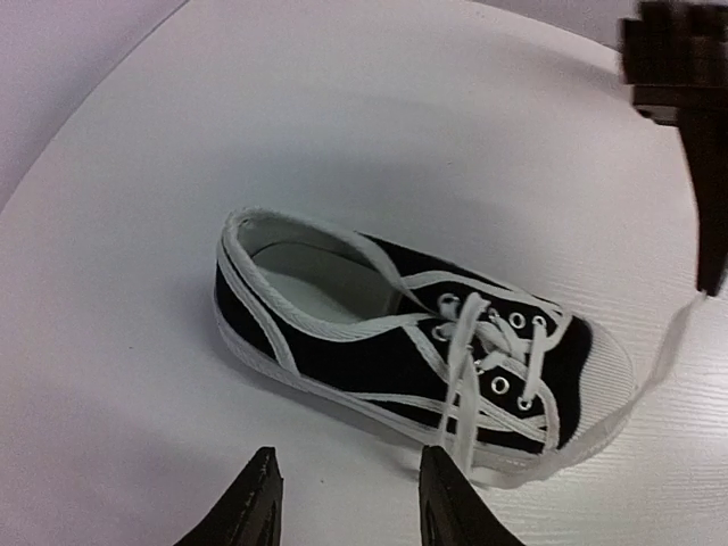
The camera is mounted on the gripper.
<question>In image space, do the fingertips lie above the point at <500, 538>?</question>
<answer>yes</answer>
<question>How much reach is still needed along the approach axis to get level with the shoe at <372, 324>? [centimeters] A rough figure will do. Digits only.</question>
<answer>7</answer>
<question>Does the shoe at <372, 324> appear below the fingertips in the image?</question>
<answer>no</answer>
